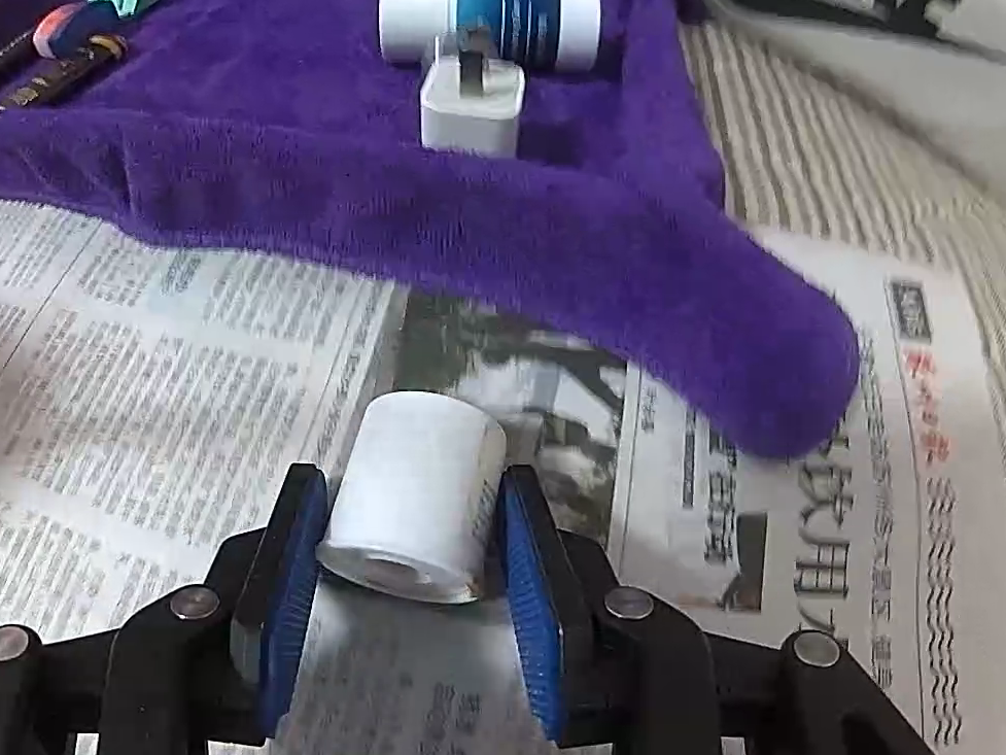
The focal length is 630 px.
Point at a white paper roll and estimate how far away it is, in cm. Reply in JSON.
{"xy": [412, 515], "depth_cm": 9.9}
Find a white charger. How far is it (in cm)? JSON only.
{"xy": [470, 93], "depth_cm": 15.7}
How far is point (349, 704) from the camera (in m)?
0.101
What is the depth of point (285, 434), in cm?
13.8
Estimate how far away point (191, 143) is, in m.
0.146
